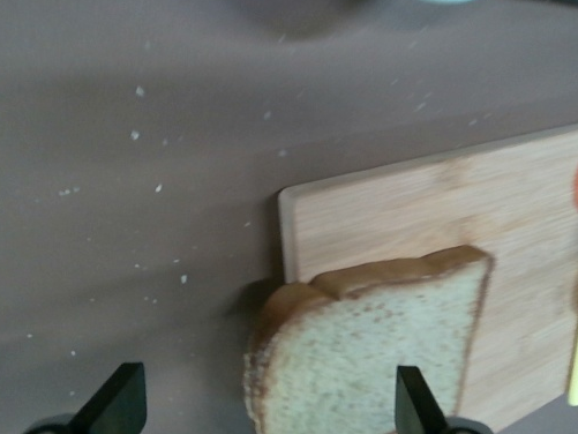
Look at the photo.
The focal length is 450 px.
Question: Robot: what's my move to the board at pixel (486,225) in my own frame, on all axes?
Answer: 122 millimeters to the right / 41 millimeters up / 109 millimeters forward

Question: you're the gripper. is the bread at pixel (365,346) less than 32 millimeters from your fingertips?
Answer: no

